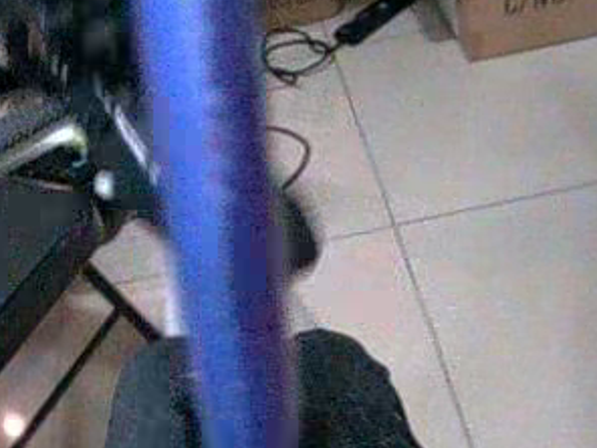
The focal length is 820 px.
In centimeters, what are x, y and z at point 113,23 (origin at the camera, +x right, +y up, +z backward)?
(-4.7, 5.0, -20.7)

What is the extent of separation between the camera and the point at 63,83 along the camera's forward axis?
0.21 m

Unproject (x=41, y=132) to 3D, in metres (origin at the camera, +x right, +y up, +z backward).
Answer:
(-0.065, 0.023, -0.201)

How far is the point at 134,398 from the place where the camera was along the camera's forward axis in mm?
75

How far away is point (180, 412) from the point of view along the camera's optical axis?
6.9cm

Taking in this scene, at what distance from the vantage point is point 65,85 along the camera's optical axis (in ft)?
0.68

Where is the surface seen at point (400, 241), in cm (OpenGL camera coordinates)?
(15.2, -2.9, -126.6)

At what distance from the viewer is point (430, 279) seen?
3.926 feet

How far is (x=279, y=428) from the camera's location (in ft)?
0.20

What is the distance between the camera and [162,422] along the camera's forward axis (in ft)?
0.22

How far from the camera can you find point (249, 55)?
0.06 metres

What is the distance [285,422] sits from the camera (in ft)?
0.20
